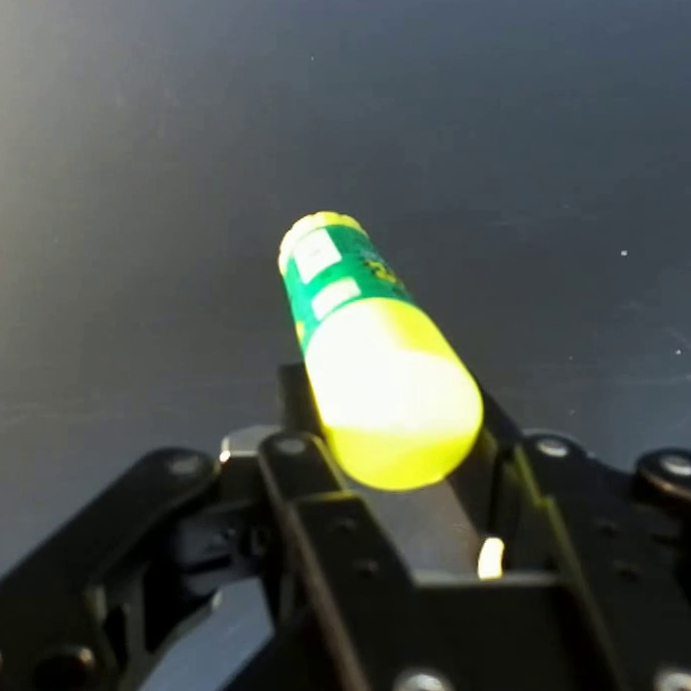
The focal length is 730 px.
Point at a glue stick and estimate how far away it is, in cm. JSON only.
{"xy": [380, 351], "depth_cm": 13.5}
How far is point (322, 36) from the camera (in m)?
0.281
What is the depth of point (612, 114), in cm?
29.7
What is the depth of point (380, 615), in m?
0.080
